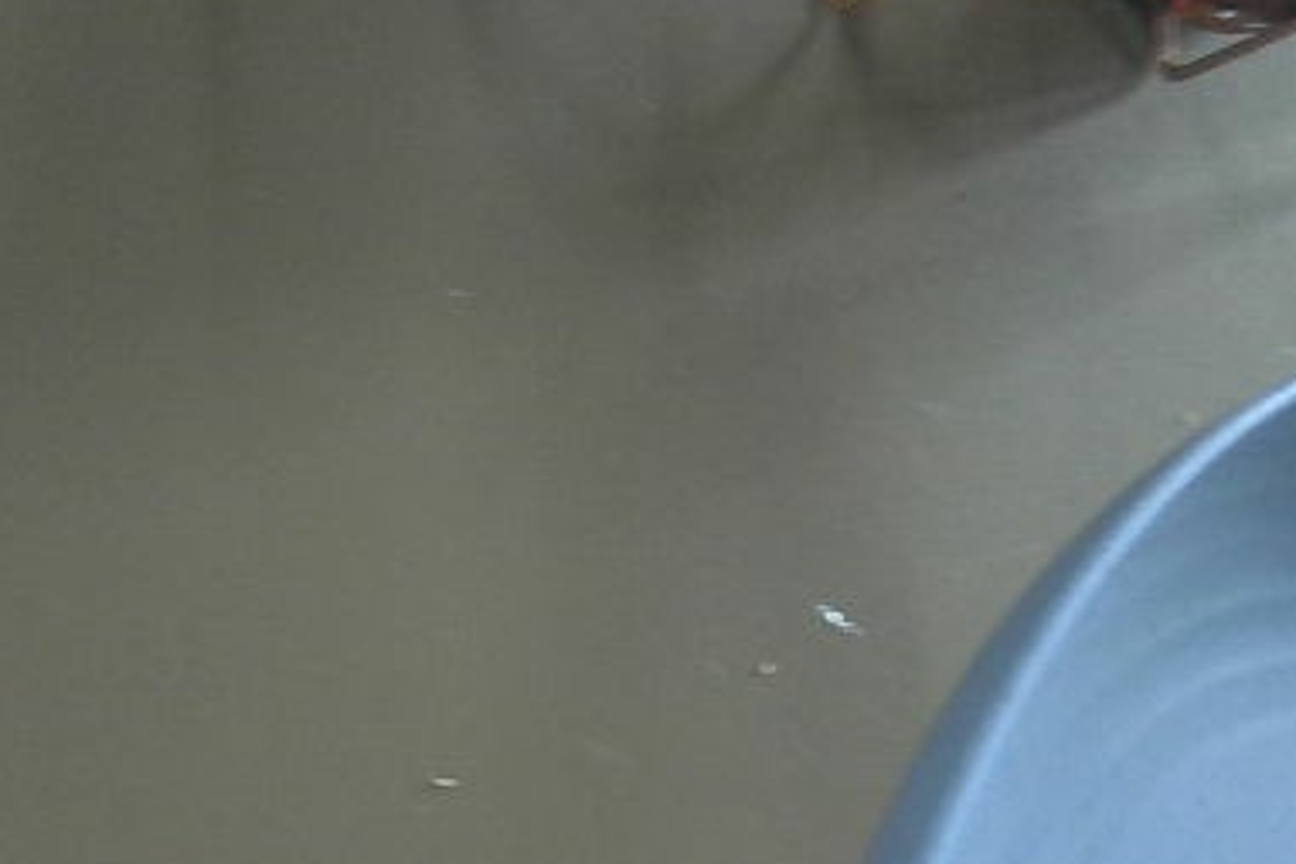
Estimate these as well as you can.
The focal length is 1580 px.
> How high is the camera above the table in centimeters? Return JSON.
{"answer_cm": 28}
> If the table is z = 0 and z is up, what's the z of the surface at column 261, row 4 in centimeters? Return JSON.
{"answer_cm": 0}
